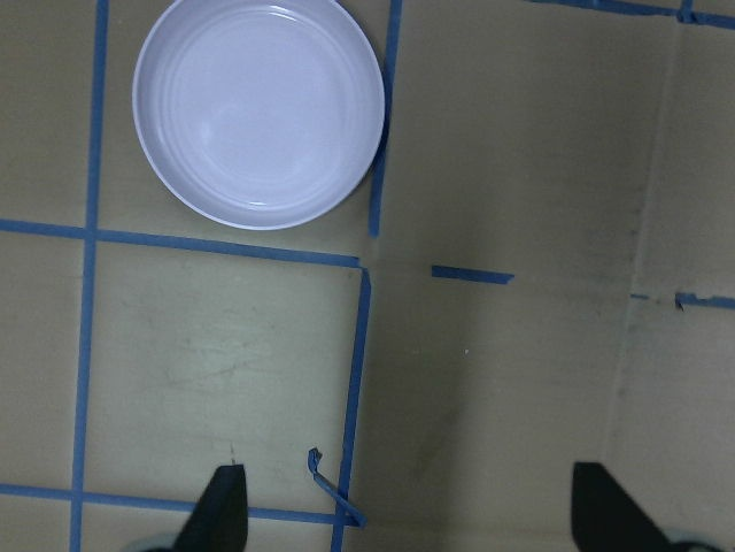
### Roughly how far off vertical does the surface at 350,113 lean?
74°.

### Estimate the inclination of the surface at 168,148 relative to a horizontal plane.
29°.

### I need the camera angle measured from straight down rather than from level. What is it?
7°.

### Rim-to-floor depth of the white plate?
1.9 cm.

